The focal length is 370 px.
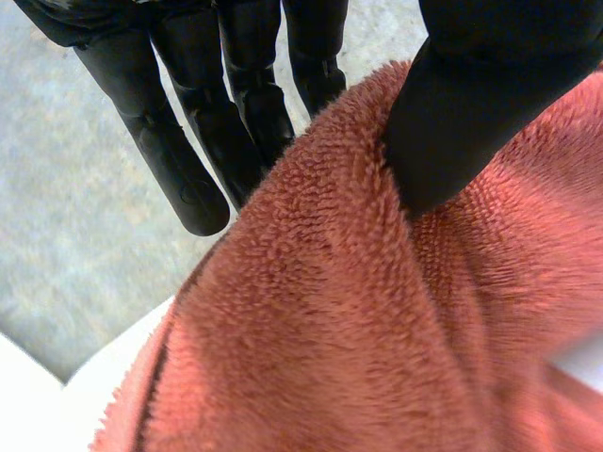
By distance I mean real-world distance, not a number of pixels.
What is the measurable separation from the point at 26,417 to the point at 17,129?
385mm

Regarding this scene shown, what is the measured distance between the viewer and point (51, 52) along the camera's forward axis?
0.505 meters

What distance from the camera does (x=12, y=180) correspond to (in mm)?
520

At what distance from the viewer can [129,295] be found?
0.607 metres

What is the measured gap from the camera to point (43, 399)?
517 mm

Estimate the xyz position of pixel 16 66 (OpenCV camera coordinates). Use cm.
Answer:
(-38.5, -22.0, 49.4)

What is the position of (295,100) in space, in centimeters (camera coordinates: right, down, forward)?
(-1.2, -22.3, 63.8)

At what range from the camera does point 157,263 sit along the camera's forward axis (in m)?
0.612

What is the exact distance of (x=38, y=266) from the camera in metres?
0.553

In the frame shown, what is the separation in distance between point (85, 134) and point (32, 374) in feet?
1.180

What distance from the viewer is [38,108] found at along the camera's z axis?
513 mm

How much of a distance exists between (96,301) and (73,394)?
137mm

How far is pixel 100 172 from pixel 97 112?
0.088m

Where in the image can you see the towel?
(358,330)

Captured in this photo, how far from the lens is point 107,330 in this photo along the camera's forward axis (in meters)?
0.605
